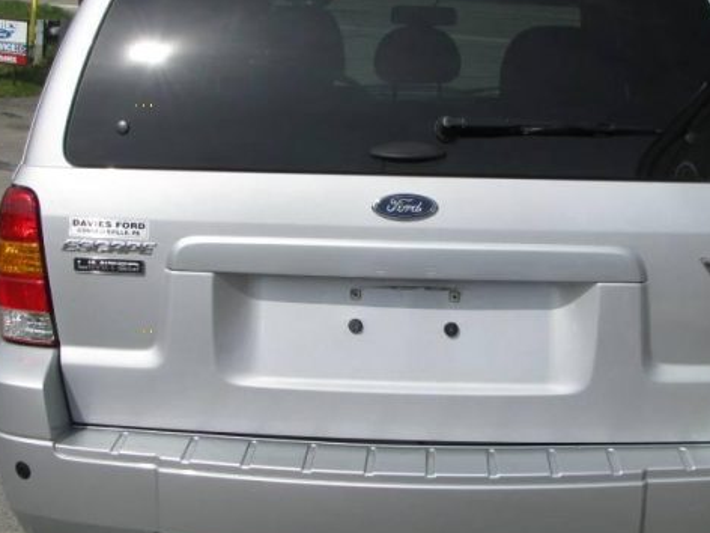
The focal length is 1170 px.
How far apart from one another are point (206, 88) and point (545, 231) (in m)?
0.89

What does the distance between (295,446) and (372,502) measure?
9.7 inches

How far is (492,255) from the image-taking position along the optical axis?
8.92ft

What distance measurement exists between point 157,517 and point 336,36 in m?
1.25

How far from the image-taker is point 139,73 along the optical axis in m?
2.92

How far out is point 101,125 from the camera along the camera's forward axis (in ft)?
9.51

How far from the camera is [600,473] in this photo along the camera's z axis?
2677 millimetres

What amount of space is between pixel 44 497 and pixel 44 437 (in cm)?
15

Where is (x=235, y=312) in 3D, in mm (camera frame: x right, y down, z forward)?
(-283, 109, 2819)

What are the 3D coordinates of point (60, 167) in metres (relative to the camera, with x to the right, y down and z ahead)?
(-0.71, -0.24, 2.89)

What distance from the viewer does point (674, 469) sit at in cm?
271

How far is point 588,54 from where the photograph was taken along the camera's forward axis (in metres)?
2.90

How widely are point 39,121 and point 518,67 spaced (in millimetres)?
1197

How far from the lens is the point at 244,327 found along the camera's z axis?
2.82 metres

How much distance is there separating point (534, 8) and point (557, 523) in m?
1.30

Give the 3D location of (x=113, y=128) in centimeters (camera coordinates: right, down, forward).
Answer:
(-58, -33, 289)

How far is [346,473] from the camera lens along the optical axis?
2.69 metres

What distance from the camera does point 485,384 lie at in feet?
9.13
